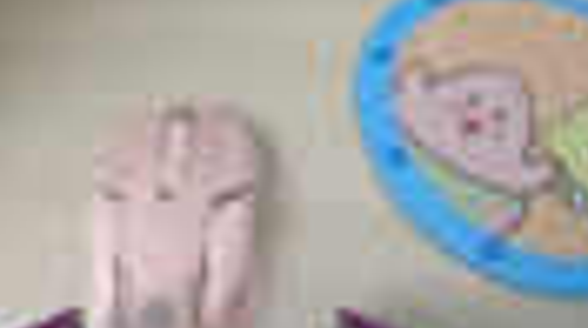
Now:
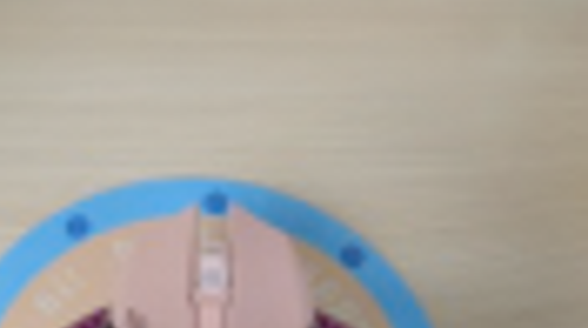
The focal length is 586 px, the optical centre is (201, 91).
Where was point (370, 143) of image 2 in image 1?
out of view
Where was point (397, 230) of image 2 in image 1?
out of view
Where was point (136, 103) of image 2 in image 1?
out of view
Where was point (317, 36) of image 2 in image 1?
out of view
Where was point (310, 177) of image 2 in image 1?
out of view
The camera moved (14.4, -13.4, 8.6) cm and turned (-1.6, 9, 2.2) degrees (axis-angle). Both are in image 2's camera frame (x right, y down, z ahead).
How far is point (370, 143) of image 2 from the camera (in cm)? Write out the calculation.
Same point in image 1: out of view, so can't triangulate
Depth: about 29.7 cm
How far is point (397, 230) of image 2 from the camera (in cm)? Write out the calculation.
Same point in image 1: out of view, so can't triangulate
Depth: about 26.4 cm
